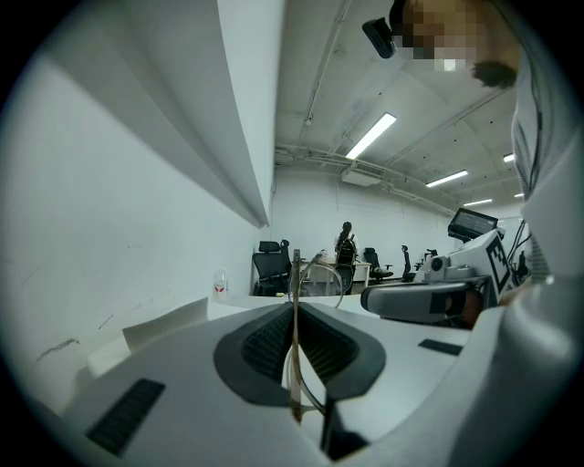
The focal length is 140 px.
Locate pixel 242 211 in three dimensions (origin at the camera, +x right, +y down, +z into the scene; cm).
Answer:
(-44.1, -19.2, 114.3)

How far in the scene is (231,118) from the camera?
293 millimetres

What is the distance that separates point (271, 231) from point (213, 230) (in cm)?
277.7

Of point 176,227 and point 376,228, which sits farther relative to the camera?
point 376,228

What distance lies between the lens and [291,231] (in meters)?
3.394

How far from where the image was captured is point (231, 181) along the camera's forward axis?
2.463ft

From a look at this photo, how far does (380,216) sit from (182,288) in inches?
170.56

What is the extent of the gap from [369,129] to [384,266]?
333.3cm

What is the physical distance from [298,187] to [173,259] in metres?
3.479

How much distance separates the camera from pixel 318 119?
2001 mm

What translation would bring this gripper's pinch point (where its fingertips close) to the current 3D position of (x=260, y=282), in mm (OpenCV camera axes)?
(-429, 583, 1583)

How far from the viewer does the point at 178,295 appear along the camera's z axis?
0.341 metres

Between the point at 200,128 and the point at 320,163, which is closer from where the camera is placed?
the point at 200,128

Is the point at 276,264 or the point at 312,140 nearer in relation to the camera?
the point at 276,264

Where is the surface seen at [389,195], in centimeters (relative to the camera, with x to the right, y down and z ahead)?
(293.3, -115.1, 362.2)

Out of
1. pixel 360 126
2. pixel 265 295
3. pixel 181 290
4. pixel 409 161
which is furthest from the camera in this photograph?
pixel 409 161

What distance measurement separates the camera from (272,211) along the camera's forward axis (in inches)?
134.87

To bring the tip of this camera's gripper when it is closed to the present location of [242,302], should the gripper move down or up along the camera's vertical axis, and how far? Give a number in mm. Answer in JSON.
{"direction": "down", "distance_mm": 341}

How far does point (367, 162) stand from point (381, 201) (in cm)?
154.1

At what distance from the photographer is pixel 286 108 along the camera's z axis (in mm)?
1780

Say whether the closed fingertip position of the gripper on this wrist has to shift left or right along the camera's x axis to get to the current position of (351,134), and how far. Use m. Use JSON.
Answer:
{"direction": "right", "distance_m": 1.141}

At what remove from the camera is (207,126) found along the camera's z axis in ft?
1.027

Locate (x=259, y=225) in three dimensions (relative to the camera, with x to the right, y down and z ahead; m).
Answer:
(-0.626, -0.140, 2.519)

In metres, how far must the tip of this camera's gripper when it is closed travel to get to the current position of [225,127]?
0.478

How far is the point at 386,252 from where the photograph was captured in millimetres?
3414

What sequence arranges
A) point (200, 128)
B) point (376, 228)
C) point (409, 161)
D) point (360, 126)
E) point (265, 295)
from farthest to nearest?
point (376, 228) > point (409, 161) > point (360, 126) > point (265, 295) > point (200, 128)

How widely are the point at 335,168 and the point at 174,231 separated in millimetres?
3914
